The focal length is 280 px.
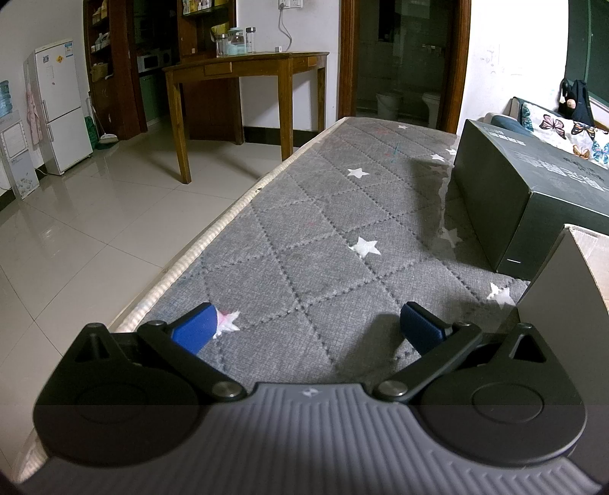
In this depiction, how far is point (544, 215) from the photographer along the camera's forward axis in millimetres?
141

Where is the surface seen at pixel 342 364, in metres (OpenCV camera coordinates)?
(0.016, 0.063, 0.131)

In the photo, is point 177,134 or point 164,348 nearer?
point 164,348

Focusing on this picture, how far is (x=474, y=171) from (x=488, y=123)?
1.669m

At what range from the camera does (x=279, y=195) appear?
260 mm

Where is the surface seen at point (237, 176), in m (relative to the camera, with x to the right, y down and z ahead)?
(-0.463, -0.397, 1.758)

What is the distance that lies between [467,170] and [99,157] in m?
3.229

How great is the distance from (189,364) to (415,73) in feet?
12.211

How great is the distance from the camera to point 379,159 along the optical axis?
0.330 metres

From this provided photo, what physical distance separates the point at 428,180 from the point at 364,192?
3.35 inches

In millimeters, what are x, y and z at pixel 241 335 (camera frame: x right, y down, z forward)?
(-37, 53, 144)

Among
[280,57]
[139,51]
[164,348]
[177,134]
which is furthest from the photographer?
[139,51]

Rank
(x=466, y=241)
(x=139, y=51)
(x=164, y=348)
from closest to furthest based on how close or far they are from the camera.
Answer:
(x=164, y=348) < (x=466, y=241) < (x=139, y=51)

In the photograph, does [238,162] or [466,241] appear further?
[238,162]

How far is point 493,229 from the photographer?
0.612 ft

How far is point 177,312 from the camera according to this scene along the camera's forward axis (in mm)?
153

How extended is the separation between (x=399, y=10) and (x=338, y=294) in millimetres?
3885

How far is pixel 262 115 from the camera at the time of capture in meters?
2.092

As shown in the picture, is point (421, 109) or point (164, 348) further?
point (421, 109)

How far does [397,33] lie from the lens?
2786 millimetres

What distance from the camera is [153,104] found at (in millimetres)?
2949

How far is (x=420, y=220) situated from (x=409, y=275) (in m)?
0.071

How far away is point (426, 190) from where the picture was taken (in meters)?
0.273
